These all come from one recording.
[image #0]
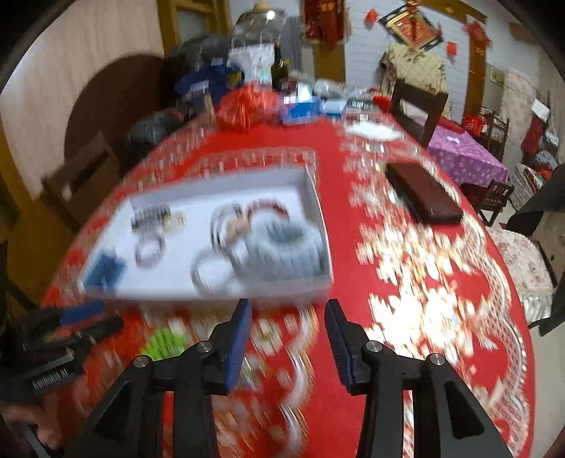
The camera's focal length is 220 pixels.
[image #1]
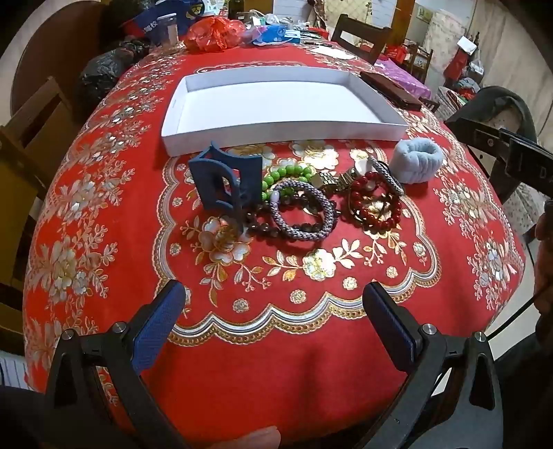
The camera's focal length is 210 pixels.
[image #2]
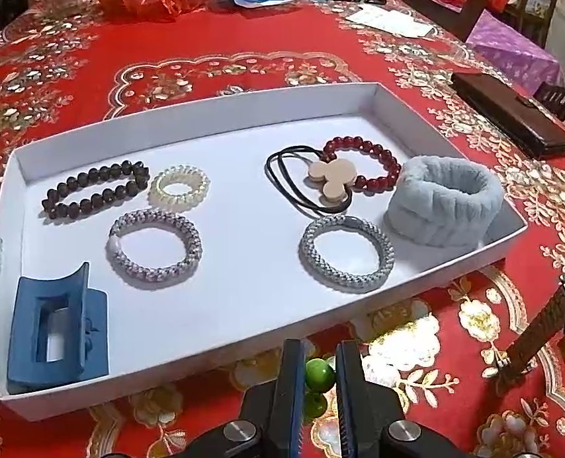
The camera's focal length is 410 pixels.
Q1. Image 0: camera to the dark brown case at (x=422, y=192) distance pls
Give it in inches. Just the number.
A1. 11.2

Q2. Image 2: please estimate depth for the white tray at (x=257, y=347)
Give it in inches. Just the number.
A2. 7.8

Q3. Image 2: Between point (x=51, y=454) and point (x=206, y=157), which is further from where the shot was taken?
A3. point (x=206, y=157)

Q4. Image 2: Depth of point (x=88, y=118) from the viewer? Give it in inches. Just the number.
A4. 14.2

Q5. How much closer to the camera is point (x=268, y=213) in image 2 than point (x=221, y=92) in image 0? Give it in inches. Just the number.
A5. 16.1

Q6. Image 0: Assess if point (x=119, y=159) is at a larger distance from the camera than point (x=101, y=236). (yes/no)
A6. Yes.

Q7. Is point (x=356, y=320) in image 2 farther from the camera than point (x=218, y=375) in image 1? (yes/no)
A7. Yes.

